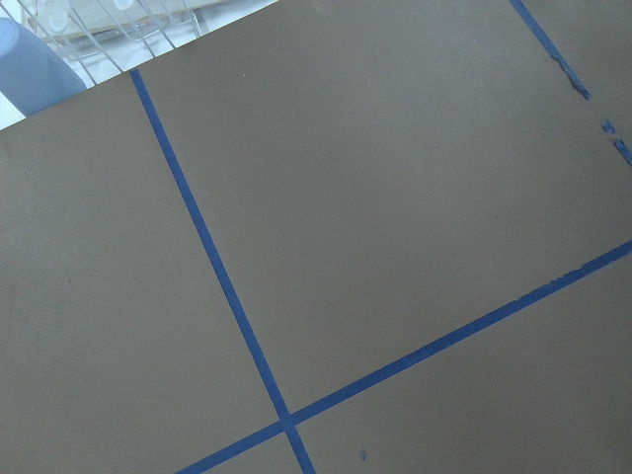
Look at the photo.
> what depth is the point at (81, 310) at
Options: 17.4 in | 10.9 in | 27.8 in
17.4 in
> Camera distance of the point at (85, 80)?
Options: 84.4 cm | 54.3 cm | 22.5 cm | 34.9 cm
54.3 cm
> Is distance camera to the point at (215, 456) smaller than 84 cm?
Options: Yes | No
Yes
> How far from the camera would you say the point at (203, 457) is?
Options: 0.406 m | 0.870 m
0.406 m
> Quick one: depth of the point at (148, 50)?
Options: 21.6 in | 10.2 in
21.6 in
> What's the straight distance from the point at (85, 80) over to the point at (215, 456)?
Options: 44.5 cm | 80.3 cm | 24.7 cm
44.5 cm
